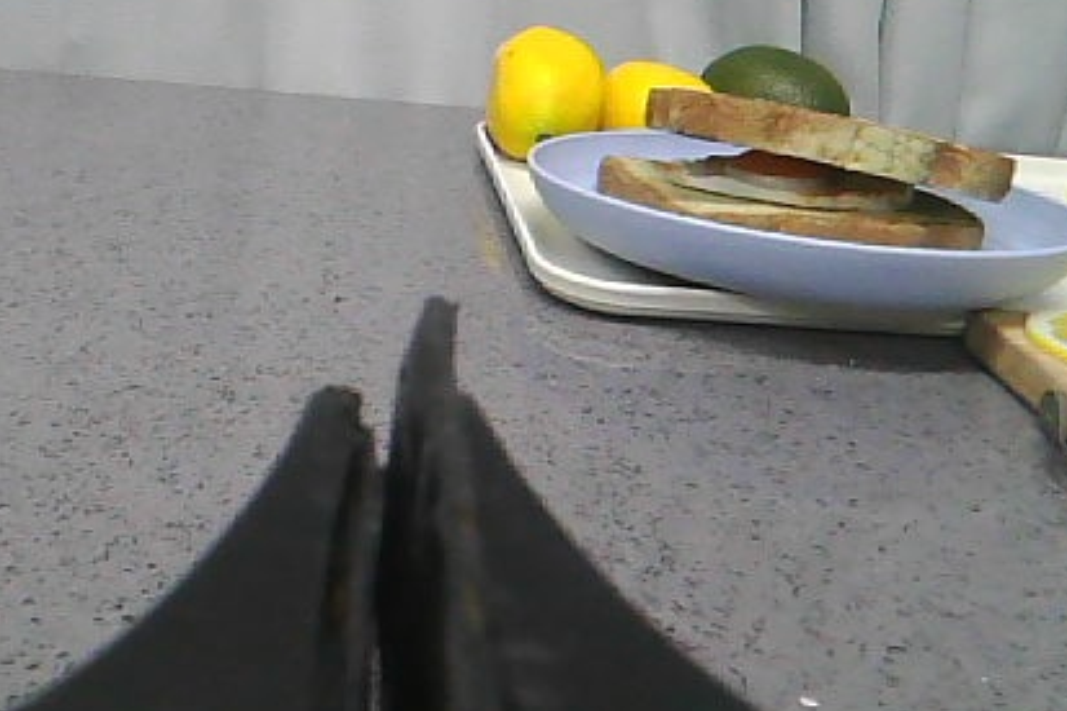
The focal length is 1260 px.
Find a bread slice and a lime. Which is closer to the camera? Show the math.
Bread slice: at (859, 146), depth: about 48.7 cm
Lime: at (760, 71), depth: about 67.1 cm
Depths: 48.7 < 67.1
Answer: bread slice
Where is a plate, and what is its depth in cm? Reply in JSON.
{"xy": [1003, 275], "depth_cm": 43.8}
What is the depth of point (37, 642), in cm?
26.6
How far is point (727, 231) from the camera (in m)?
0.433
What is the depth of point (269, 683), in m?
0.068
